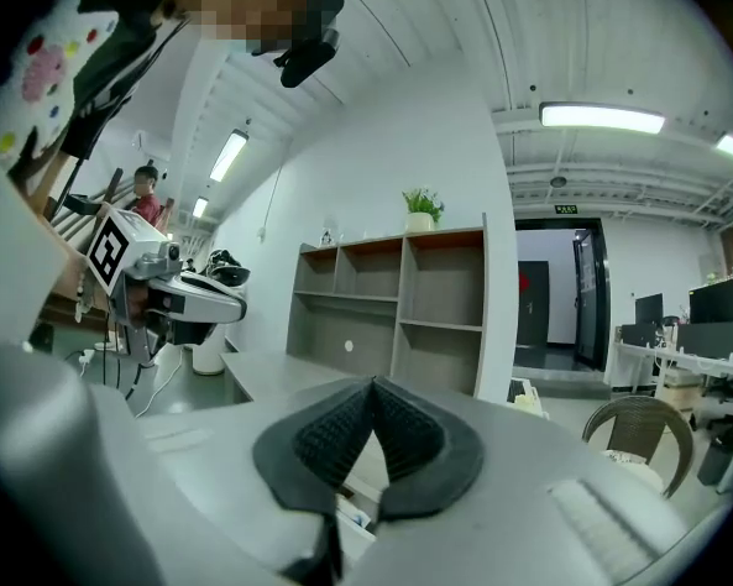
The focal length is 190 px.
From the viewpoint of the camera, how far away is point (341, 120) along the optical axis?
121.6 cm

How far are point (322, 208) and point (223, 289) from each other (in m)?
1.094

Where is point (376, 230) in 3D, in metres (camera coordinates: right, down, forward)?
(0.045, -0.288, 0.831)

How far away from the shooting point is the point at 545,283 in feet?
9.202

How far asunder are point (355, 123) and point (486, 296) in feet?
4.917

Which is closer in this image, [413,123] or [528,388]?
[413,123]

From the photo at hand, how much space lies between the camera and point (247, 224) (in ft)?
6.777

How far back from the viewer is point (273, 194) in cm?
169.4

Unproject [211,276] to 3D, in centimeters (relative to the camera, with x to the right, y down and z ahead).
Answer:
(-125.6, -12.0, 127.2)

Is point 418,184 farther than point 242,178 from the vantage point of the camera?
No

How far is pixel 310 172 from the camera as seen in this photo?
1.301 metres

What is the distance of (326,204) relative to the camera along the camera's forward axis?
1.090 meters

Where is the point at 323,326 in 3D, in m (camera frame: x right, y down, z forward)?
(-0.227, 0.179, 0.966)

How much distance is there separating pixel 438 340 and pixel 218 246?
4260 millimetres

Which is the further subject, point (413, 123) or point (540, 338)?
point (540, 338)

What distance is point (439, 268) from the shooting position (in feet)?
2.107

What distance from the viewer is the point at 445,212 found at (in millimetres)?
647

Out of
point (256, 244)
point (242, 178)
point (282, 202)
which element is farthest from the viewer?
point (242, 178)

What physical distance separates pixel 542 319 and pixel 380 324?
3950mm

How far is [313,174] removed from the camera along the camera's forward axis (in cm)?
126.9

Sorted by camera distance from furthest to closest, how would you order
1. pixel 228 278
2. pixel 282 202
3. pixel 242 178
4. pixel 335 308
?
pixel 242 178 → pixel 282 202 → pixel 228 278 → pixel 335 308

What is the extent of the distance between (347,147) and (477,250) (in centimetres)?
111.9

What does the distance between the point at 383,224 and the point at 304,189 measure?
89.8 centimetres
